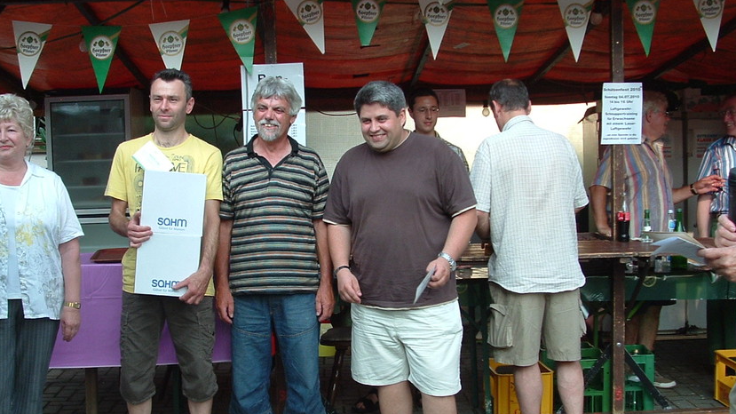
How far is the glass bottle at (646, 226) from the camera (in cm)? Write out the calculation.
Endpoints: (647, 207), (645, 241)
Actual size ≈ 24.9 cm
Size in the image = √((647 - 645)² + (241 - 207)²) = 34 px
Focal length ≈ 820 px
Depth = focal length × actual size / size in the image = 820 × 24.9 / 34 = 600.5 cm
